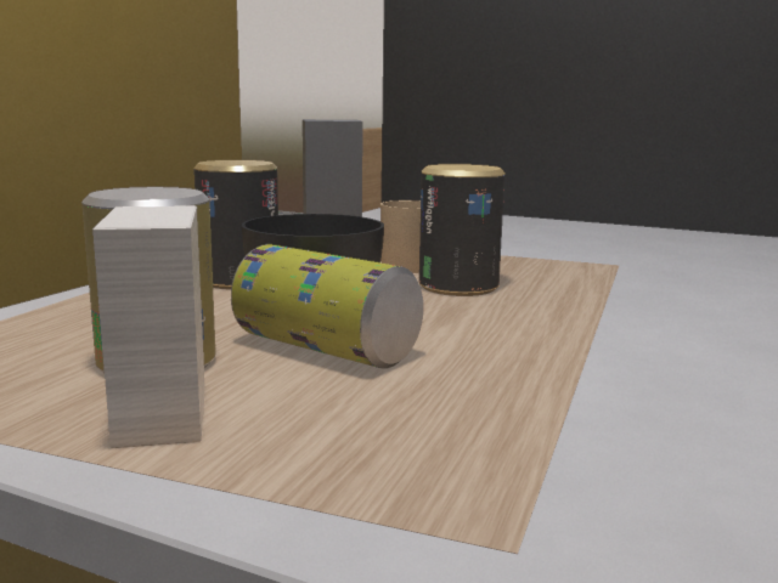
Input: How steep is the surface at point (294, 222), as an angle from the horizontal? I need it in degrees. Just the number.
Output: 87
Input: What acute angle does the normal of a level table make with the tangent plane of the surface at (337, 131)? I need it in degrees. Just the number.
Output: 0
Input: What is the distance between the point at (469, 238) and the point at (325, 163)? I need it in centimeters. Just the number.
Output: 23.8
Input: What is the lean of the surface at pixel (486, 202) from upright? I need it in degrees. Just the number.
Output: 0
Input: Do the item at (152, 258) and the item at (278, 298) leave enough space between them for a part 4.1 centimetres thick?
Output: Yes.
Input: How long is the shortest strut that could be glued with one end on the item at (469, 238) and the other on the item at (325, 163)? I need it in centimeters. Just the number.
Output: 14.8
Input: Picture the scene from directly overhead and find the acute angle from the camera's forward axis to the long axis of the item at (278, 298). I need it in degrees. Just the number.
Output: 54
